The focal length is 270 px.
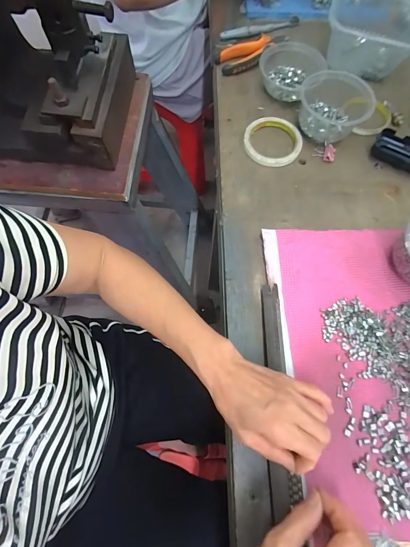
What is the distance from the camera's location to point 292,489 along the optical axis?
0.288 metres

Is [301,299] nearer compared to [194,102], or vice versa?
[301,299]

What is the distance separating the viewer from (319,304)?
1.197 feet

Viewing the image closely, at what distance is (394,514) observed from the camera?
11.33 inches

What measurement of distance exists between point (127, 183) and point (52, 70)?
185mm

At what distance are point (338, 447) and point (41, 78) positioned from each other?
0.643 m

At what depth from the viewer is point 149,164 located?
822 mm

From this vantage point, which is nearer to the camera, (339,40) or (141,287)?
(141,287)

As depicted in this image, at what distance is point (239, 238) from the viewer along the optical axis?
1.337 ft

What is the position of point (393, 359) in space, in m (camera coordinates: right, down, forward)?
(0.235, 0.107, 0.341)

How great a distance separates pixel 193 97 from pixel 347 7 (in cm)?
41.6

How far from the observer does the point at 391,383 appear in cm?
33.3

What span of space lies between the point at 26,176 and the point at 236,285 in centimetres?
41.7

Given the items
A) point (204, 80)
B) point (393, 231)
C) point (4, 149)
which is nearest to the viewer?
point (393, 231)

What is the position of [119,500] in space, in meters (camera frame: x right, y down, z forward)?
(-0.133, 0.350, 0.421)

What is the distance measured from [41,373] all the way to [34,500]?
11.3cm

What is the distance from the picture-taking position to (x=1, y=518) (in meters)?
0.208

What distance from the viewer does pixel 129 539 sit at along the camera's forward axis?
0.396 m

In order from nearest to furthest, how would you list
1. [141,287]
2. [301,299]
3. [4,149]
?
[141,287]
[301,299]
[4,149]

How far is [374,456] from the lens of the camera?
1.006 ft

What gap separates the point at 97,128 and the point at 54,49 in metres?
0.123

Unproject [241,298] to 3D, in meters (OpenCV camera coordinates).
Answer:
(0.052, 0.035, 0.381)

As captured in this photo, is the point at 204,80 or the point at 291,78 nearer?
the point at 291,78
